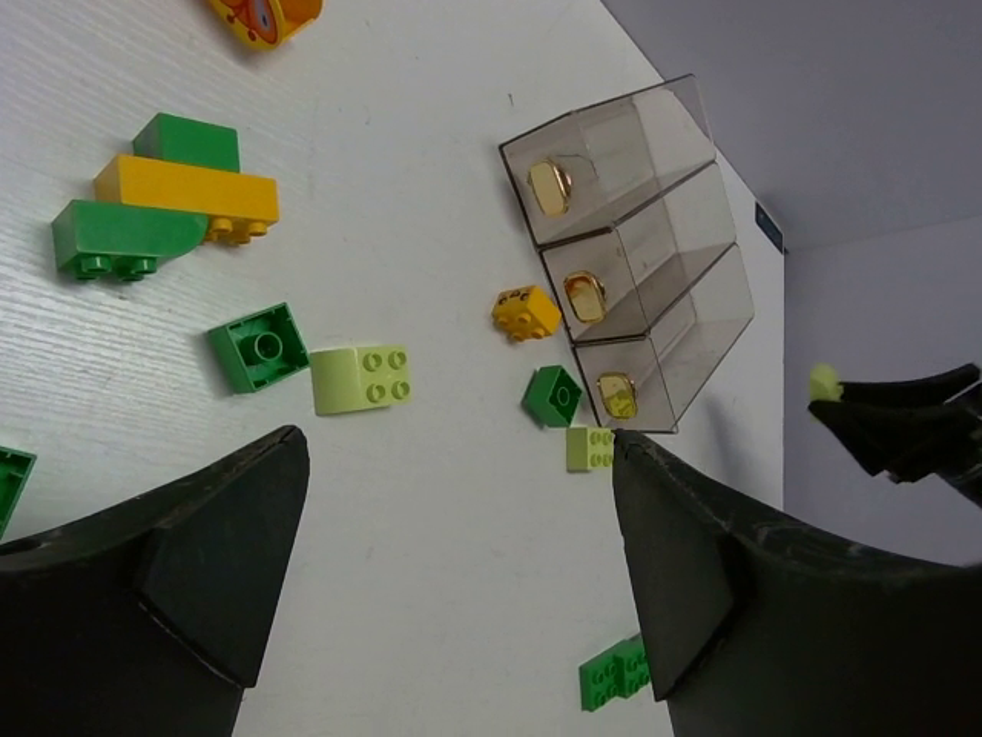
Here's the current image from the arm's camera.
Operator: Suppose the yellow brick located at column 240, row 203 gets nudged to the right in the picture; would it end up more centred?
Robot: Yes.
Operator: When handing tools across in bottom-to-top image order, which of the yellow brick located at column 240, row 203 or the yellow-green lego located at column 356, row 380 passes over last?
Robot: The yellow brick.
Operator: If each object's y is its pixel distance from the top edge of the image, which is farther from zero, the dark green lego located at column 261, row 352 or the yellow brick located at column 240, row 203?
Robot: The dark green lego.
